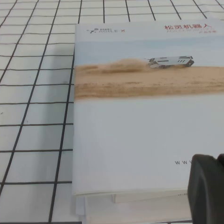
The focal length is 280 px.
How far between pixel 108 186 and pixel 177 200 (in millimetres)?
74

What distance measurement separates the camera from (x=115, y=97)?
0.281 meters

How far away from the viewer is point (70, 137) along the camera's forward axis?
0.309 meters

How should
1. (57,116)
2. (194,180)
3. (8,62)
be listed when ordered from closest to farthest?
(194,180) → (57,116) → (8,62)

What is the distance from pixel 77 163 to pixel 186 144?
0.295ft

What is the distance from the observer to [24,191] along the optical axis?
0.257 meters

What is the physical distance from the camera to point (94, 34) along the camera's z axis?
1.278 ft

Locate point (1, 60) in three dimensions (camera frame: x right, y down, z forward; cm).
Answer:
(-17.2, -8.0, 44.0)

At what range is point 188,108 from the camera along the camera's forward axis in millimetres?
267

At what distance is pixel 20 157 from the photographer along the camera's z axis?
0.946 feet

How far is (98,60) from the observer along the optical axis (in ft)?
1.105

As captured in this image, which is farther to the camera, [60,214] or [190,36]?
[190,36]

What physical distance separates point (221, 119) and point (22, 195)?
0.190 m

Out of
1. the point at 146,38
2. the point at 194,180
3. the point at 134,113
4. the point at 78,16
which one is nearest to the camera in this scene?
the point at 194,180

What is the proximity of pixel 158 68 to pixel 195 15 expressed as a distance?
0.955 feet

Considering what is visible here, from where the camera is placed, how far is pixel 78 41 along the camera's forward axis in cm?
37.3

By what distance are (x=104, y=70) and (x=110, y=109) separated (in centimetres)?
6.9

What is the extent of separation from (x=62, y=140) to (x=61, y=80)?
0.116 meters

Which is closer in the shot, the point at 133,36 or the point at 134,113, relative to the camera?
the point at 134,113

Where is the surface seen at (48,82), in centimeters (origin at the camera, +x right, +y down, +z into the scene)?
(-8.8, -4.1, 39.3)

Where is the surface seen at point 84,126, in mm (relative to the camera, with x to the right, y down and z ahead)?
(-24, 13, 250)

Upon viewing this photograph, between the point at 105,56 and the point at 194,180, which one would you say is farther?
the point at 105,56

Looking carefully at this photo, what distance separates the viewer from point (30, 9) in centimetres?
59.9
